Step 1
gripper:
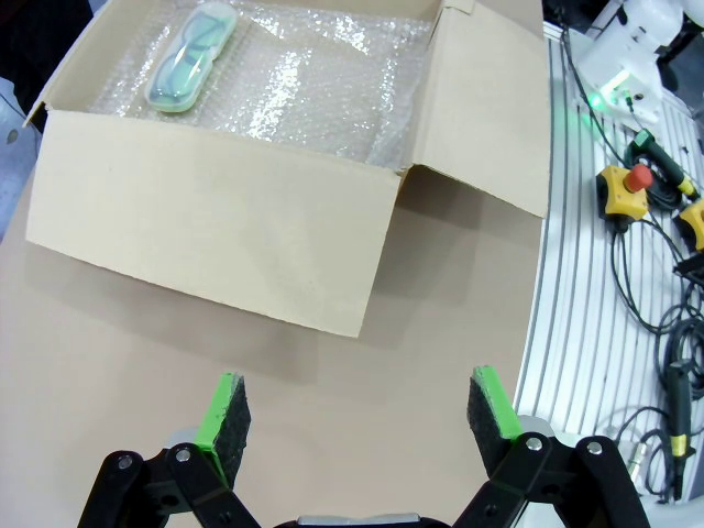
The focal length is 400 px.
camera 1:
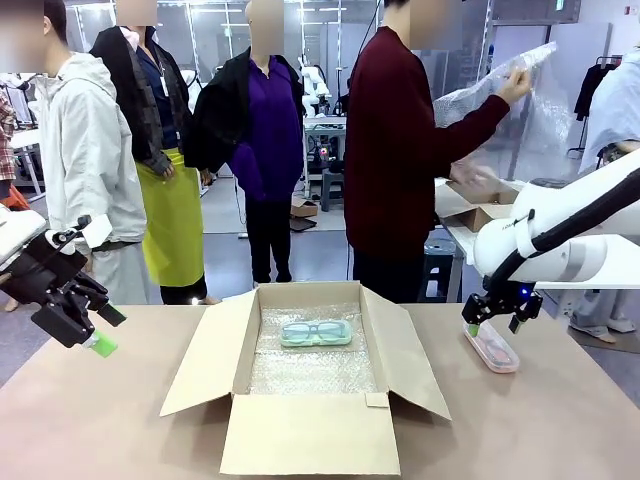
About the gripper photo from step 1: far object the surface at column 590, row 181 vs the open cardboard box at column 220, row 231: the surface at column 590, row 181
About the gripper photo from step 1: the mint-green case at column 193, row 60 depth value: 38.1 centimetres
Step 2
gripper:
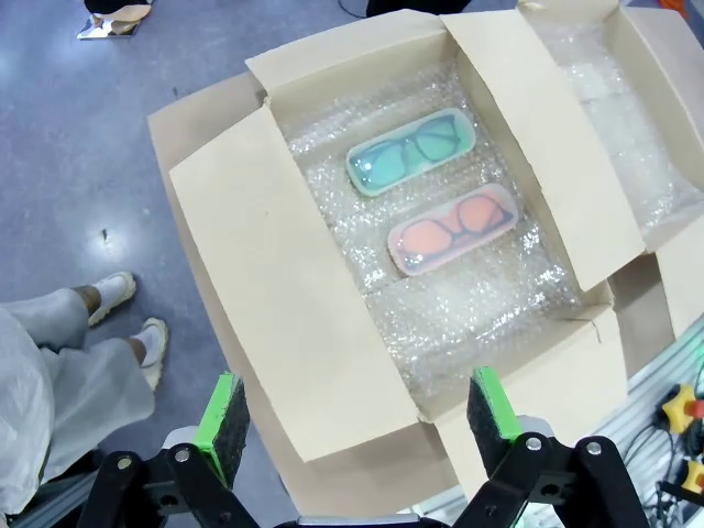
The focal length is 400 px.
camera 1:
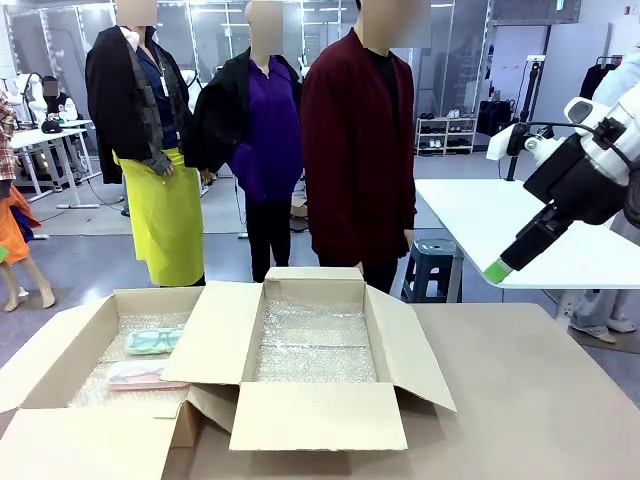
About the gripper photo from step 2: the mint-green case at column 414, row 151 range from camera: 45.7 centimetres
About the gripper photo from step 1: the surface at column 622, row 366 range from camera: 51.9 centimetres
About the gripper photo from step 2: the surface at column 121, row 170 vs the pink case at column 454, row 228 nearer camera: the pink case at column 454, row 228
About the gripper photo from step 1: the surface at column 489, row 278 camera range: 38.2 centimetres
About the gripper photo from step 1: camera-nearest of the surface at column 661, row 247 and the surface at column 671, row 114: the surface at column 661, row 247
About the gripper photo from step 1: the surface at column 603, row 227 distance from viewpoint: 58.2 centimetres
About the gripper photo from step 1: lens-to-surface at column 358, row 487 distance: 32.3 centimetres
